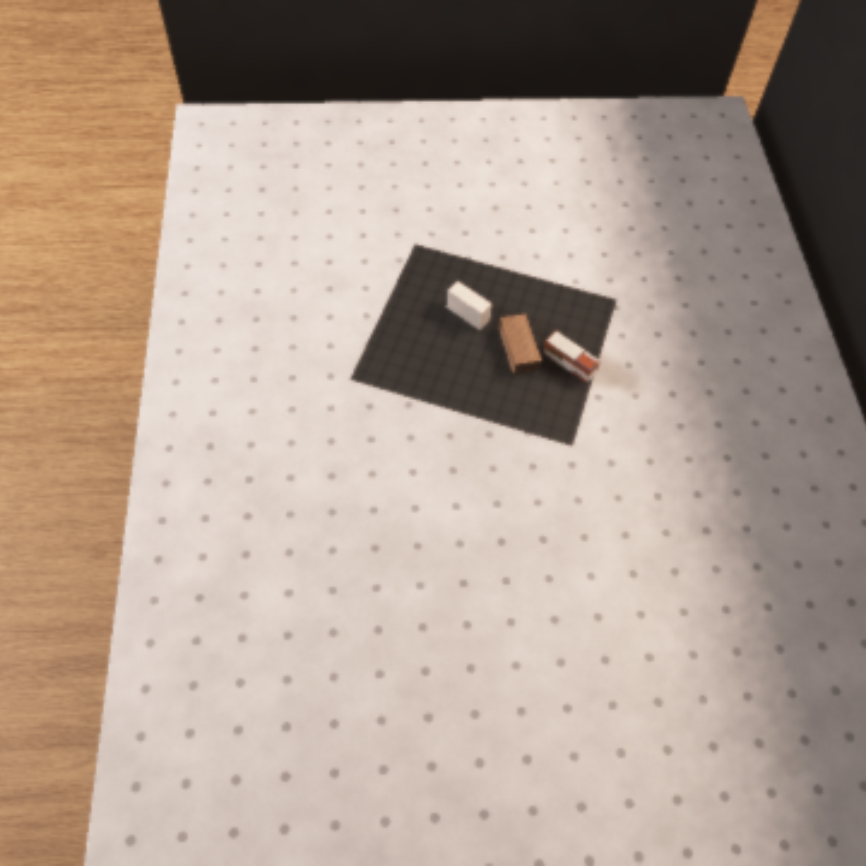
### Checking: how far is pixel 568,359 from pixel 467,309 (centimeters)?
14cm

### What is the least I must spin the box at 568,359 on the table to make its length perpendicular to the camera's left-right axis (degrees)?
51 degrees

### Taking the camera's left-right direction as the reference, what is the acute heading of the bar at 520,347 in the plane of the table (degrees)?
78 degrees

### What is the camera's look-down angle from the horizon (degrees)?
58 degrees

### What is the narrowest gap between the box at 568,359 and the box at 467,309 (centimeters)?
8cm

